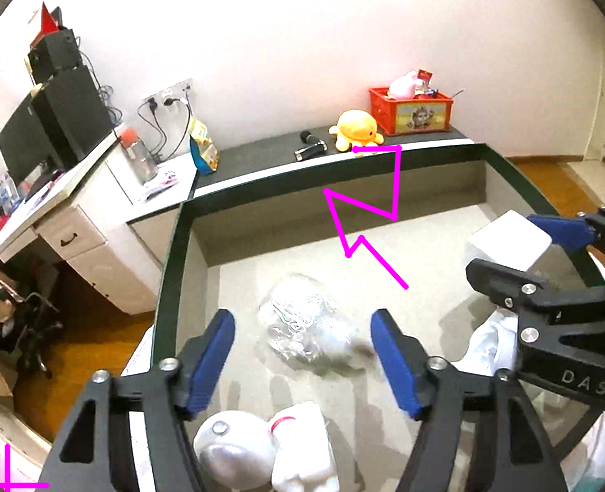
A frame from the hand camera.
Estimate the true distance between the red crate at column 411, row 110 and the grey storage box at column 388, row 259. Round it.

roughly 37 inches

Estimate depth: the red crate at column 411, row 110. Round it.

roughly 33 inches

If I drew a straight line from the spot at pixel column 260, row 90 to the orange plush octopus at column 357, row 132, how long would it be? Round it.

roughly 18 inches

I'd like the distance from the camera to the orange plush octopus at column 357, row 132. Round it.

roughly 32 inches

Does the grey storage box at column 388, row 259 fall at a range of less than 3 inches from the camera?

no

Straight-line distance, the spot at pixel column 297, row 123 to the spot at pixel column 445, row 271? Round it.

roughly 42 inches

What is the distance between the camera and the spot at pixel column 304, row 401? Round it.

roughly 5 inches

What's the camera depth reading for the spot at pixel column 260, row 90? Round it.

roughly 36 inches

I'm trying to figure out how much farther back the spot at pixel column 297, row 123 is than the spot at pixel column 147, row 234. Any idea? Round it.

roughly 7 inches

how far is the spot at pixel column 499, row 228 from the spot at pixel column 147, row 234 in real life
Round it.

roughly 42 inches

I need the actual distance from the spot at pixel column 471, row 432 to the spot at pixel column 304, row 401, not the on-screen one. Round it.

roughly 4 inches

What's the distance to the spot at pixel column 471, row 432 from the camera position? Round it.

roughly 4 inches

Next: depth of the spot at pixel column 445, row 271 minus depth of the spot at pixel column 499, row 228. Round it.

roughly 2 inches

